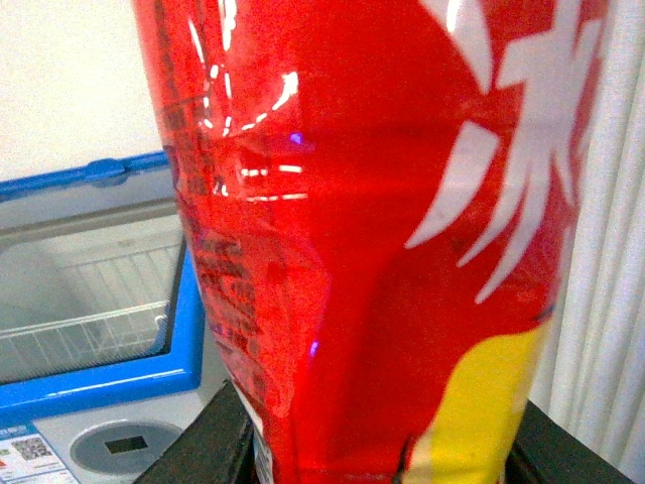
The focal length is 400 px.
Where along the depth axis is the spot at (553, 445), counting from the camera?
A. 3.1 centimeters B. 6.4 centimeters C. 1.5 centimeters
B

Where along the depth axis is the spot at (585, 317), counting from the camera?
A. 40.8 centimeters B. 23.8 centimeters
A

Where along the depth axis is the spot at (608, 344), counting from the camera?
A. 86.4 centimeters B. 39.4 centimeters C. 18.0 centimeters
B

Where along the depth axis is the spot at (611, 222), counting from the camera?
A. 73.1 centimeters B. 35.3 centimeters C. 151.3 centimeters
B

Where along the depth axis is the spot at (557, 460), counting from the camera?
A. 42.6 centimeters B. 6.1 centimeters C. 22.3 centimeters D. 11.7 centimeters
B

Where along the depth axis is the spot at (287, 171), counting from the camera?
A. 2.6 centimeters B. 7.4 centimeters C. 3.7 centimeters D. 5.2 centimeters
D

